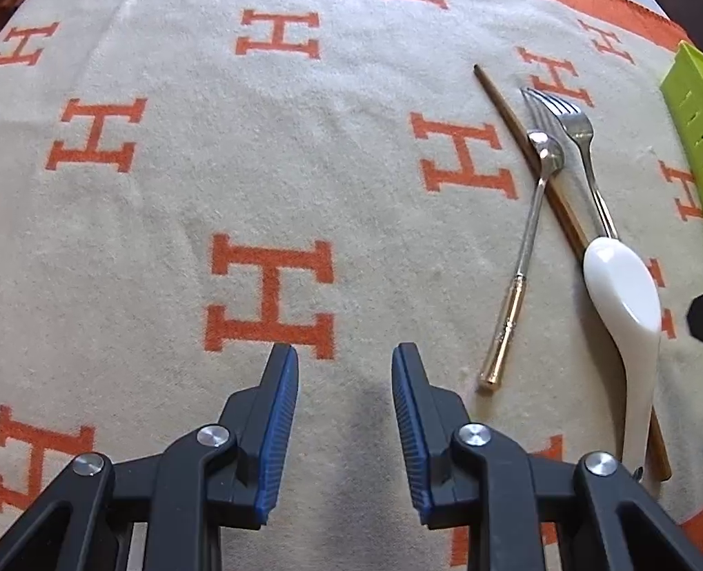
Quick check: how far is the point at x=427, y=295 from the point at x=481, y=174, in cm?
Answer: My estimate is 7 cm.
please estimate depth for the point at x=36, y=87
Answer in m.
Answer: It's about 0.16 m away.
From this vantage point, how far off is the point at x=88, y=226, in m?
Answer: I'd say 0.15 m.
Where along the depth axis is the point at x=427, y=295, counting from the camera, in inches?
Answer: 6 in.
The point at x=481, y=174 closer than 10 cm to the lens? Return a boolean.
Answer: false
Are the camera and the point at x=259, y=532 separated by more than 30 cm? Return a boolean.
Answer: false
